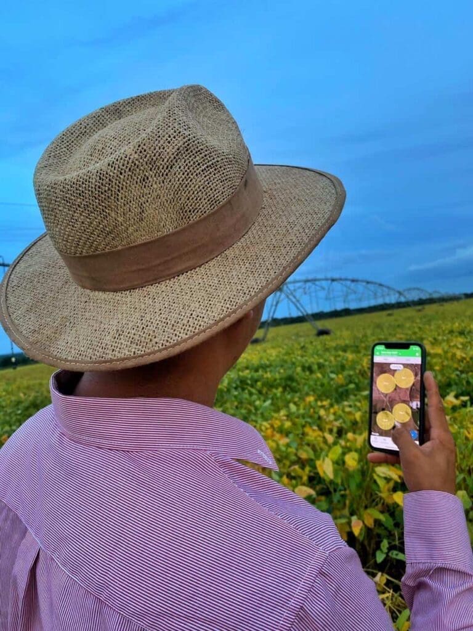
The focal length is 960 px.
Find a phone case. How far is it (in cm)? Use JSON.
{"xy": [420, 393], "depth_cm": 111.0}
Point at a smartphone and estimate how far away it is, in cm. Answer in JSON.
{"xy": [396, 392], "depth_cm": 113.8}
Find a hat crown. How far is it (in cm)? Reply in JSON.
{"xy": [139, 170], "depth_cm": 89.4}
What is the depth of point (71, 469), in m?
0.87
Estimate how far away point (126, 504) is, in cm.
81.1
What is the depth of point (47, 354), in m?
0.96
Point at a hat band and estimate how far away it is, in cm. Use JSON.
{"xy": [171, 246], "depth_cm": 91.4}
